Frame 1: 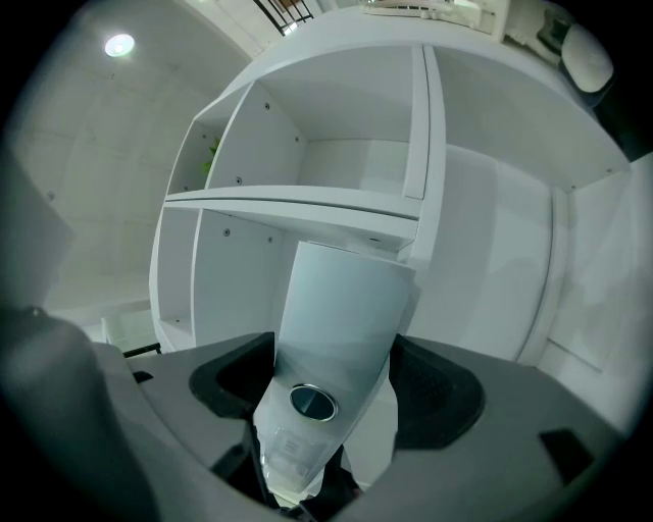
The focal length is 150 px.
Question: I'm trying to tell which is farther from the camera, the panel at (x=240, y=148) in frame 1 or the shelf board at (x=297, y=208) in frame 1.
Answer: The panel.

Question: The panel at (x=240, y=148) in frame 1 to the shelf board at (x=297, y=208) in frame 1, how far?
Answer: 23.2 cm.

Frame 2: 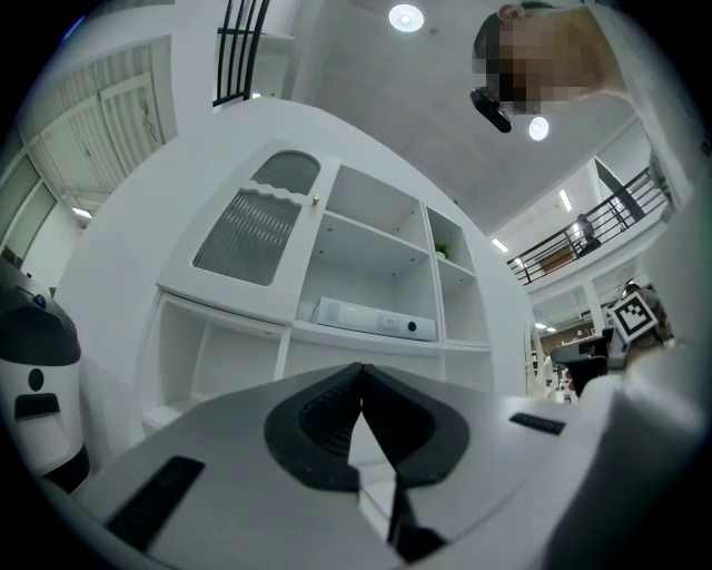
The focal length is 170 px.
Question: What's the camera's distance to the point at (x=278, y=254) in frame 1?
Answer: 42.5 cm.

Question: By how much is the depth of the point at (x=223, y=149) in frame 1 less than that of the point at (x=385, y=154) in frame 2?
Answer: 123.3 cm.

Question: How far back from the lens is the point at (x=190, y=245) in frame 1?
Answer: 42.7 cm.

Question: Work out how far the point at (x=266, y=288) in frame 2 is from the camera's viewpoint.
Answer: 30.0 cm.

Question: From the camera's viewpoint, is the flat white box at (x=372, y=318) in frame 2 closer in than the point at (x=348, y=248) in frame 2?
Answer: Yes.

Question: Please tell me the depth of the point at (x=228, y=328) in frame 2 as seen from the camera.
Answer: 42.1 cm.

